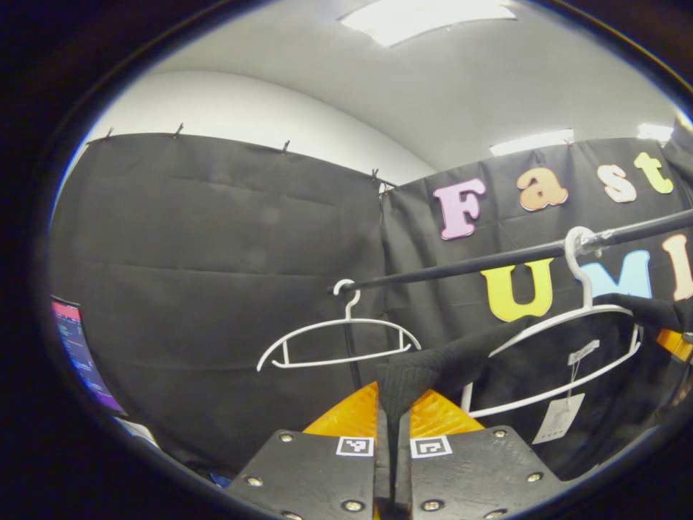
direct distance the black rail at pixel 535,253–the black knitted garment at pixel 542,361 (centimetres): 14.1
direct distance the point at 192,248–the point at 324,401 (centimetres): 88.9
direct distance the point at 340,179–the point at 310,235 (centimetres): 47.2
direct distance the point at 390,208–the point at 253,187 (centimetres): 78.3
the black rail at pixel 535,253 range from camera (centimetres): 19.3
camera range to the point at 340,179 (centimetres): 127.7
